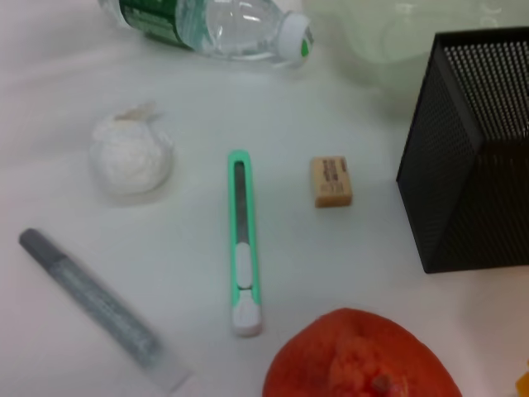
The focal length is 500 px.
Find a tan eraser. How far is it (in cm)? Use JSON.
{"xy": [331, 182], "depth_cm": 30.8}
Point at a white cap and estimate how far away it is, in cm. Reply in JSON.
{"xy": [294, 40], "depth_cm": 35.8}
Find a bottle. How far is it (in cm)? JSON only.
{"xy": [232, 29], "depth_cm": 36.8}
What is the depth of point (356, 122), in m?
0.357
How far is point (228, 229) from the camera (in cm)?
30.3
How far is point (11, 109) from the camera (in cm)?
37.3
